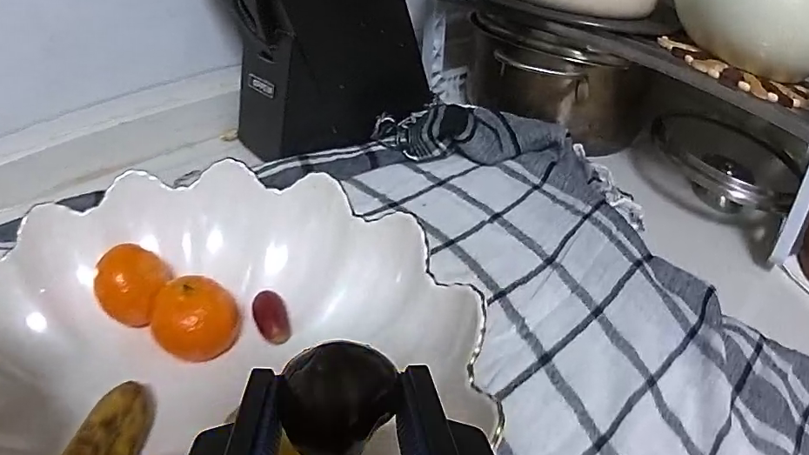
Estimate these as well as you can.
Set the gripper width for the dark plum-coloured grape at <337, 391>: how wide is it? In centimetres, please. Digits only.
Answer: 2.4
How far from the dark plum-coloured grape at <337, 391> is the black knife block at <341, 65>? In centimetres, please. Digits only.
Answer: 35.0
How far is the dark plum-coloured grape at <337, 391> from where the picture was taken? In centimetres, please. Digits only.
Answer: 10.9
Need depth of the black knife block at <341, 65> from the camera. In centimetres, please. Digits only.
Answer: 41.4
